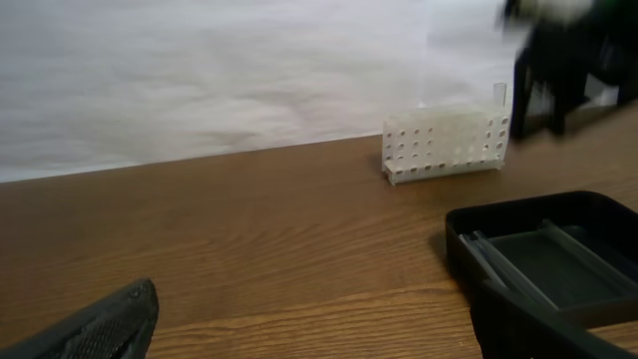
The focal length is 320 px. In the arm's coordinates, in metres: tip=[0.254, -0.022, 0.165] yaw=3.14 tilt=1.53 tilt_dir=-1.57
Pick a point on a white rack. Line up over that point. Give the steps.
White rack: at (445, 145)
Spot straight below the gripper: below the image
Gap right in the image: about 0.171 m
Gap up in the image: about 0.370 m
Image right, in the arm's axes = (cos(yaw), sin(yaw)) = (cos(3.14), sin(3.14)) = (-1.000, 0.002)
Image up, in the arm's axes = (-sin(yaw), cos(yaw)) = (-0.002, -1.000)
Move = gap right * image right + gap up * image up = 0.171 * (-1.000, 0.002) + 0.370 * (-0.002, -1.000) = (-0.172, -0.370) m
Goal = tip + move = (0.254, -0.022) + (-0.172, -0.370) = (0.082, -0.392) m
Distance to move = sqrt((-0.172)^2 + (-0.370)^2) = 0.408 m
Lined up before the move (within 0.02 m)? 0.408 >= 0.02, so no
